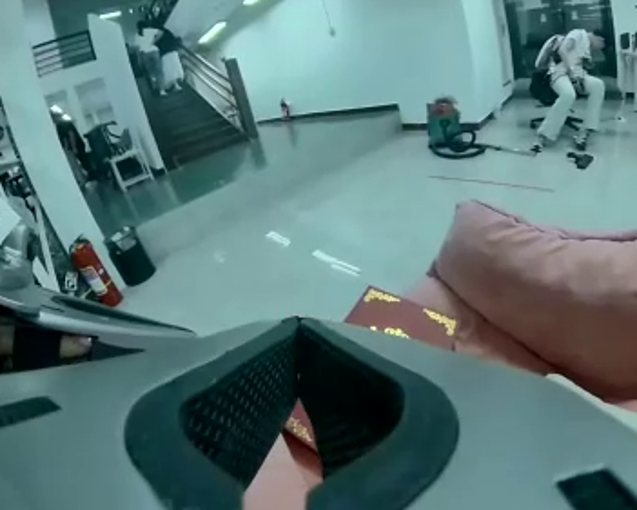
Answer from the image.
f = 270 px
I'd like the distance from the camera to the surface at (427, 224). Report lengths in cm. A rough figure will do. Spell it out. One hundred forty-nine centimetres
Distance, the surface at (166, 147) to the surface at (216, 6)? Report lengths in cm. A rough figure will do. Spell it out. Two hundred eighty-five centimetres
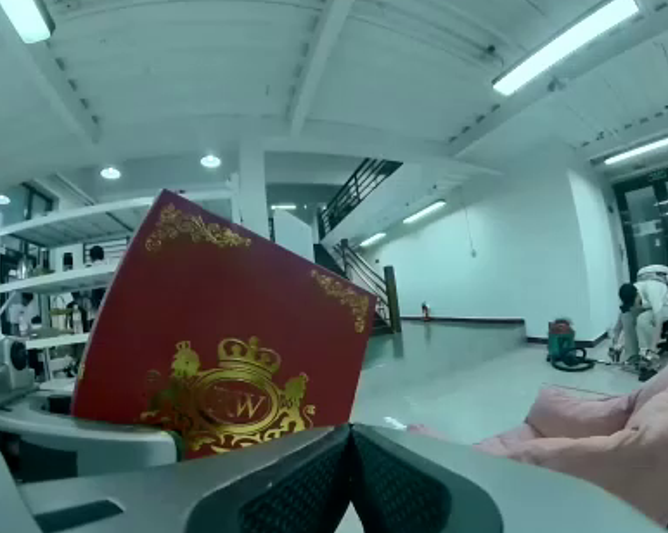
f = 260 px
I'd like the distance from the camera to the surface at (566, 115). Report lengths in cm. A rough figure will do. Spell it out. Two hundred eighteen centimetres
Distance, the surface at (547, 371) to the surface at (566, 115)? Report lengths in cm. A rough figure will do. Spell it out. Two hundred ninety-one centimetres
